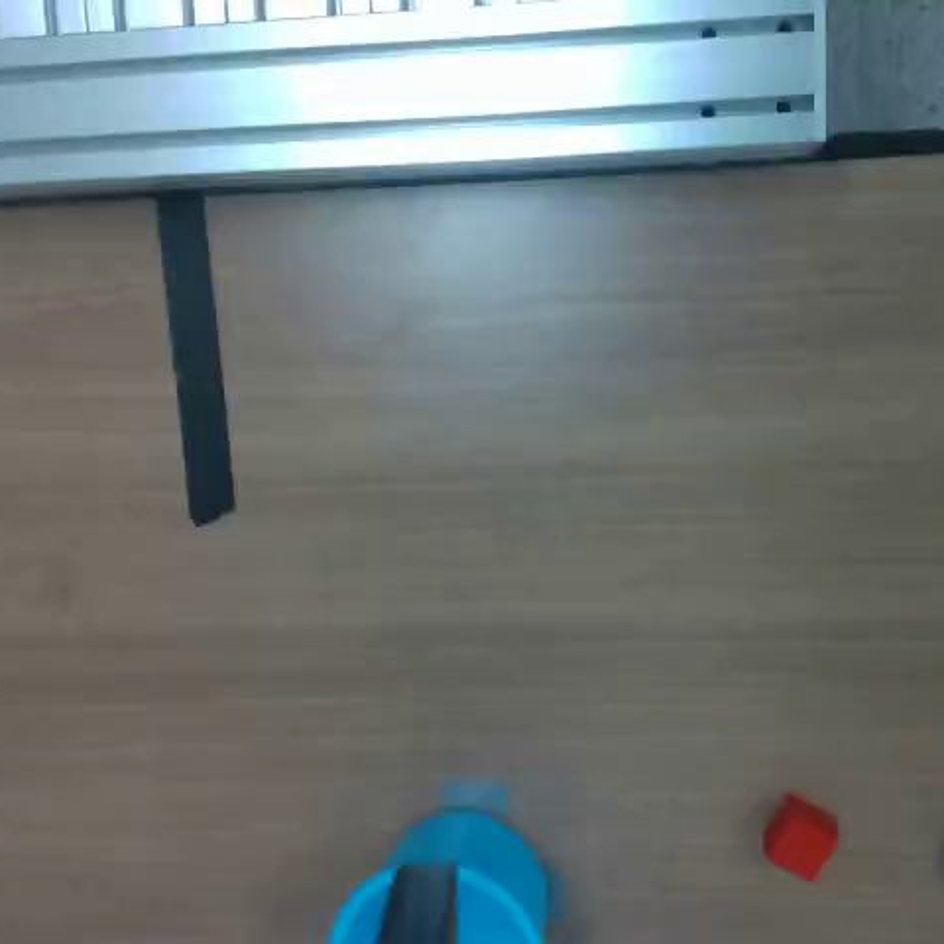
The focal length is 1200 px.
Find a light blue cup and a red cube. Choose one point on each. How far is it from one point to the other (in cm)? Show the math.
Light blue cup: at (504, 889), depth: about 53.0 cm
Red cube: at (801, 836), depth: about 56.0 cm
Gap in the image plane: about 13.7 cm
Depth gap = 56.0 - 53.0 = 3.0 cm
Total distance = sqrt(gap in the image plane^2 + depth gap^2) = sqrt(13.7^2 + 3.0^2) = 14.0 cm
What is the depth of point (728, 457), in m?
0.56
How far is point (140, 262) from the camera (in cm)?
57.3
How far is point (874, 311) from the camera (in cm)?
54.2
